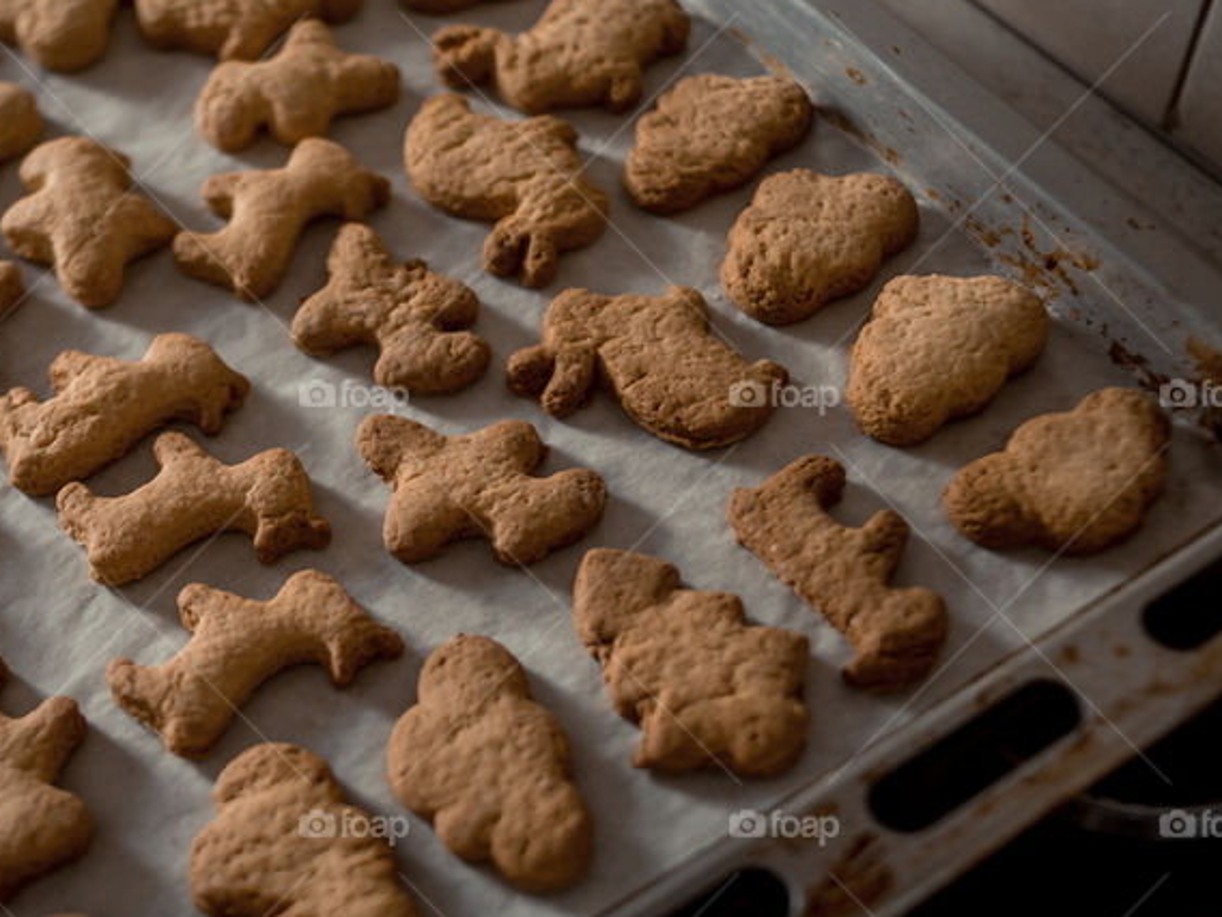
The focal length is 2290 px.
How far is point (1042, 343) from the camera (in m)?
0.635
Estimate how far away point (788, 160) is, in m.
0.700
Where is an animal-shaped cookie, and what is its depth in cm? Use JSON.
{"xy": [246, 655], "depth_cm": 60.8}
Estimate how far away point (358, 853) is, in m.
0.570
